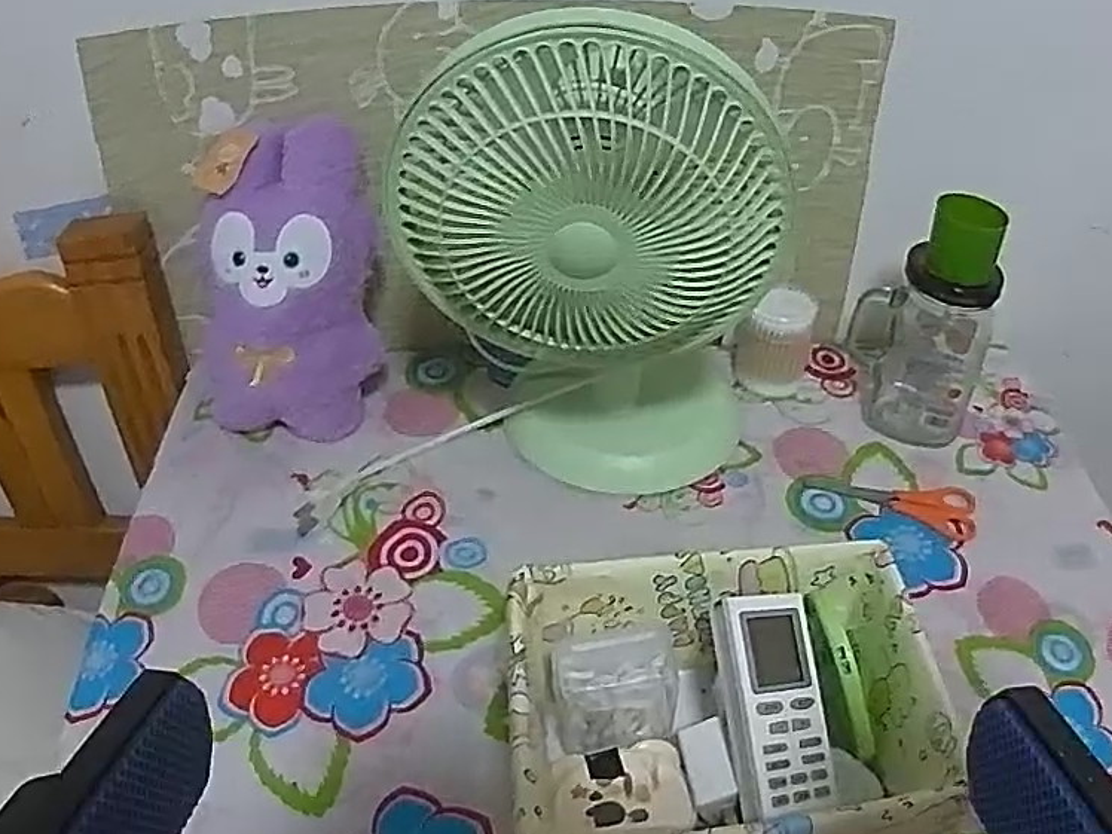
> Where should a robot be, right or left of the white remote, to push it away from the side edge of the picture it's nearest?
Right.
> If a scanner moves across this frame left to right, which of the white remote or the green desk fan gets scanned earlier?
The green desk fan.
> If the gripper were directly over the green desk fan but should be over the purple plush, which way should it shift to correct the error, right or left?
Left.
